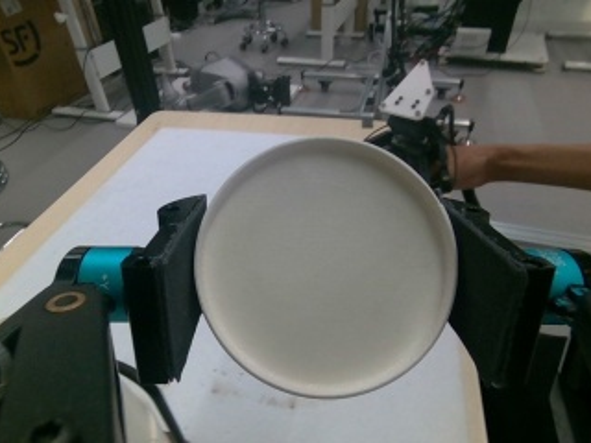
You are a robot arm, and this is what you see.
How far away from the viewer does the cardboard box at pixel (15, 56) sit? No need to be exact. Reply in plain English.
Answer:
The depth is 2101 mm.
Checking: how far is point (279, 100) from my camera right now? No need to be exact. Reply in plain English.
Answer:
2134 mm.
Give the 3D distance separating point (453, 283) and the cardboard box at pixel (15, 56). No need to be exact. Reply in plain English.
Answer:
About 2699 mm apart.
